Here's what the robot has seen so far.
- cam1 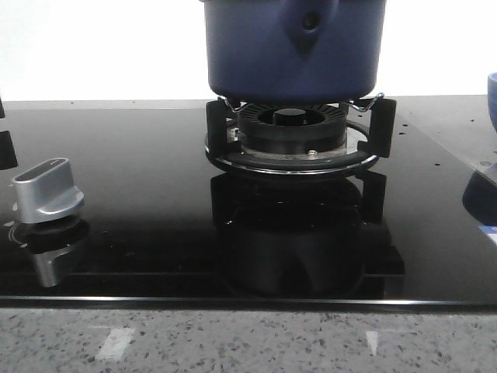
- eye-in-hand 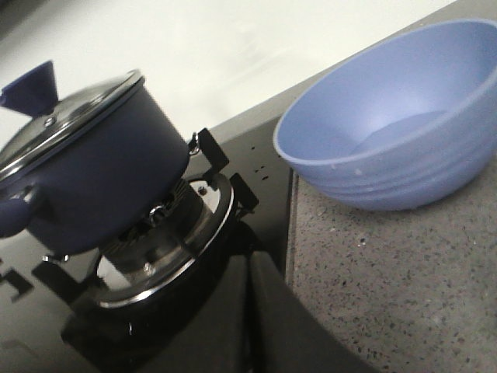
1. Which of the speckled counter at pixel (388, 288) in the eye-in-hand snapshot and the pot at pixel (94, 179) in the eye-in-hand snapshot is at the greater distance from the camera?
The pot.
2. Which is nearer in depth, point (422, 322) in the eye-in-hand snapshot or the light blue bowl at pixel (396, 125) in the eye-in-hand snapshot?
Point (422, 322) in the eye-in-hand snapshot.
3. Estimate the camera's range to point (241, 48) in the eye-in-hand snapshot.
22 inches.
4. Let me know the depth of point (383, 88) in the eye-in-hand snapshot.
12 inches.
